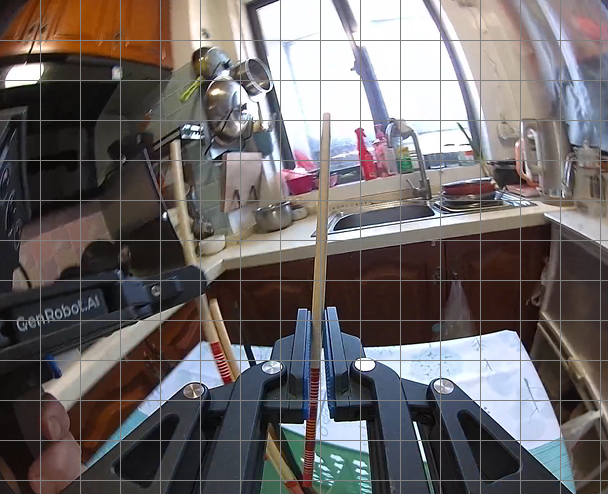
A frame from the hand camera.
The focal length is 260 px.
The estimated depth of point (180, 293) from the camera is 5 in.
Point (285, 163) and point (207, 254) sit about 29 in from each other.
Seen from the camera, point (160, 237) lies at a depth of 31 in.
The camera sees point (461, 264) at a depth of 25 in.
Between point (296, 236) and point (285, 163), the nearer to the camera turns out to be point (296, 236).
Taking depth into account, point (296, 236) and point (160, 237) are 19 in apart.
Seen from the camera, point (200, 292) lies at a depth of 5 in.
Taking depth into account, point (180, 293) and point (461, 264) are 29 in apart.
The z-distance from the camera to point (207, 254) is 38 in.
